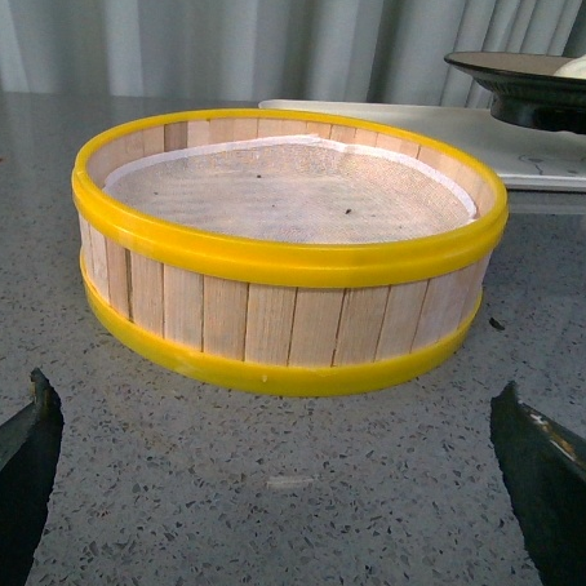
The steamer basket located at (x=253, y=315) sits 94 millimeters from the gripper's fingertips.
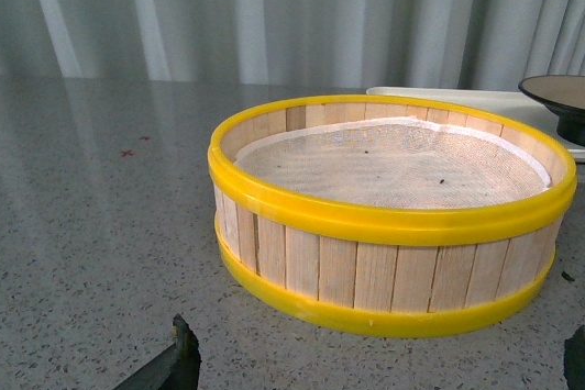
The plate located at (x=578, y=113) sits 445 millimeters from the gripper's fingertips.
